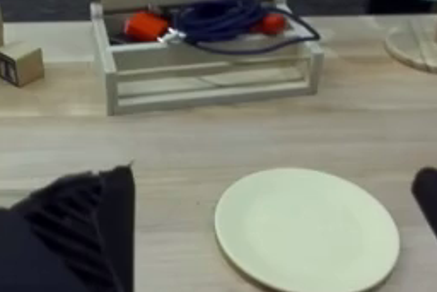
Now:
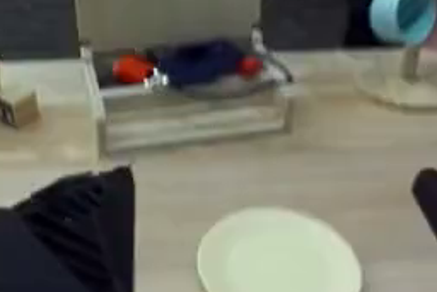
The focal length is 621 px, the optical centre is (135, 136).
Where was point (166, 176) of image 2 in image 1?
[180, 135]
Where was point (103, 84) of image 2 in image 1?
[114, 41]
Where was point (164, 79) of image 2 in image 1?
[180, 35]
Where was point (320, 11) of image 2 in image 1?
[336, 0]
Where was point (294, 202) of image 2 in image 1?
[321, 164]
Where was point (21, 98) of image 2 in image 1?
[25, 54]
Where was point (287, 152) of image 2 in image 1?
[313, 114]
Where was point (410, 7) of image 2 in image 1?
out of view
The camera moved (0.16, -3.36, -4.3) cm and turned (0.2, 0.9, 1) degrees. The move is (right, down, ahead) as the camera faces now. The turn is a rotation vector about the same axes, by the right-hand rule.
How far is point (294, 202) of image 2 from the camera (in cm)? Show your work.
Same point in image 1: (321, 164)
Lens distortion: small
Without the rotation = (321, 164) rotated by (-0.2, -0.9, -1) degrees = (311, 163)
Parallax in y = 163 − 202 = -39 px
Pixels from centre = 163 − 136 = 27 px
Depth = (focal length × move down − pixels from centre × move ahead) / parallax = (621 × (-3.36) − 27 × (-4.3)) / (-39) = (-2086.56 − (-116.1)) / (-39) = -1970.46 / (-39) = 50.5 cm
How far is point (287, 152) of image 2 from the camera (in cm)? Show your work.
Same point in image 1: (313, 114)
Lens distortion: small
Without the rotation = (313, 114) rotated by (-0.2, -0.9, -1) degrees = (302, 113)
Parallax in y = 113 − 152 = -39 px
Pixels from centre = 113 − 136 = -23 px
Depth = (focal length × move down − pixels from centre × move ahead) / parallax = (621 × (-3.36) − (-23) × (-4.3)) / (-39) = (-2086.56 − 98.9) / (-39) = -2185.46 / (-39) = 56.0 cm
